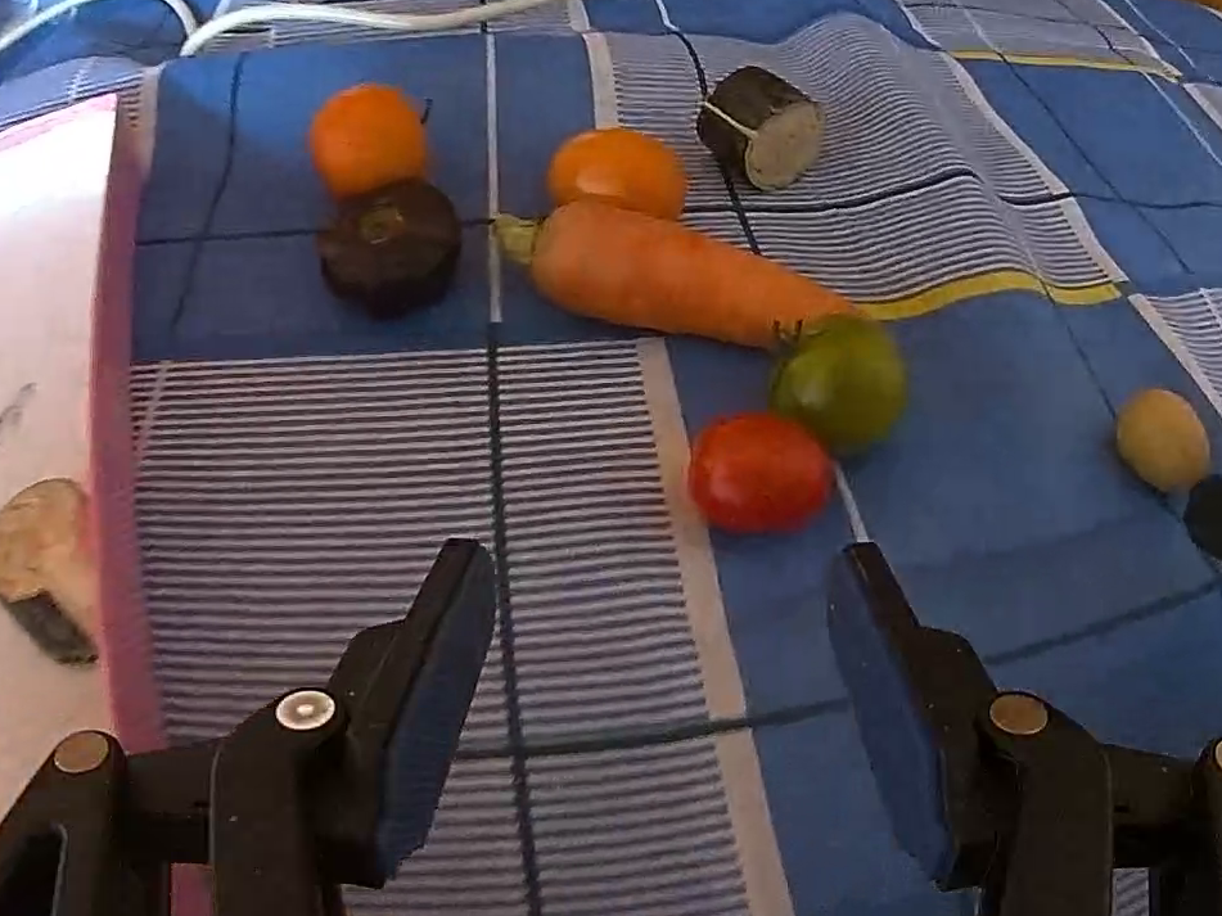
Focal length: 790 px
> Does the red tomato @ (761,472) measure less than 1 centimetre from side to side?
no
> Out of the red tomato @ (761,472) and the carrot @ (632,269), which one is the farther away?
carrot
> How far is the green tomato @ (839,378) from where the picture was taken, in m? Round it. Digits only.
0.17
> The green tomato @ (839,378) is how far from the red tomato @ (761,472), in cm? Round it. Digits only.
3
